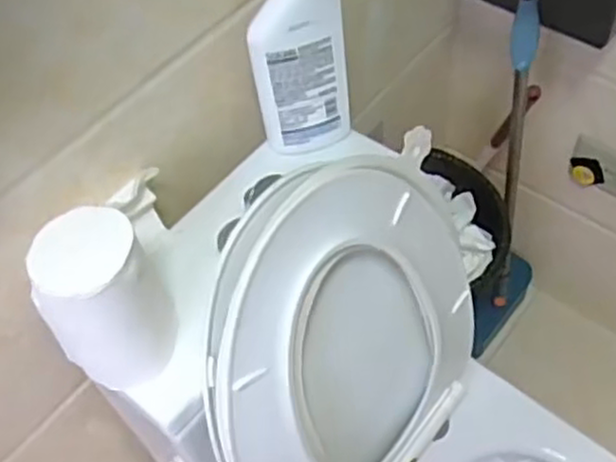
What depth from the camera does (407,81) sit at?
110.4 centimetres

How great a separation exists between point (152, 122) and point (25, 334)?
0.235 metres

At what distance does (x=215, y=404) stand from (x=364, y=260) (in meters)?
0.198

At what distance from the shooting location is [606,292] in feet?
4.795

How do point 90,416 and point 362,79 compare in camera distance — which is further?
point 362,79

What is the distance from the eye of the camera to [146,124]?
697mm

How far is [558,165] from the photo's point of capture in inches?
47.64

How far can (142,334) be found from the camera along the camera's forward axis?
1.973ft

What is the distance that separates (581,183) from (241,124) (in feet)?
2.122

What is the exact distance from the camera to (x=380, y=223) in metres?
0.701

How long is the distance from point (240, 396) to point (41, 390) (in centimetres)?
27.3

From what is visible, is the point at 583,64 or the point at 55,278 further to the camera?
the point at 583,64

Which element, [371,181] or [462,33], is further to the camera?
[462,33]

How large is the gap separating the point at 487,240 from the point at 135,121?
0.567 meters

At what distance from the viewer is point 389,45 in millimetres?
1000

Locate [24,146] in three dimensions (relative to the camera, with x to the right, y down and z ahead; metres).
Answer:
(-0.225, -0.067, 0.591)

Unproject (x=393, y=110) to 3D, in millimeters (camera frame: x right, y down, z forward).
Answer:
(131, -184, 1121)

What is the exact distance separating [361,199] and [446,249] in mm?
160

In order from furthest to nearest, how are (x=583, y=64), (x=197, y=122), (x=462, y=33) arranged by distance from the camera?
(x=462, y=33), (x=583, y=64), (x=197, y=122)

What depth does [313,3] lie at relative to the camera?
2.140 feet

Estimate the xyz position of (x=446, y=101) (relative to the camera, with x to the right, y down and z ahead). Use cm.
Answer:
(24.1, -22.3, 127.3)

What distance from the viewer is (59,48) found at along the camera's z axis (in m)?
0.576

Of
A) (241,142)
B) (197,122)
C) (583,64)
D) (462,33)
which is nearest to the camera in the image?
(197,122)
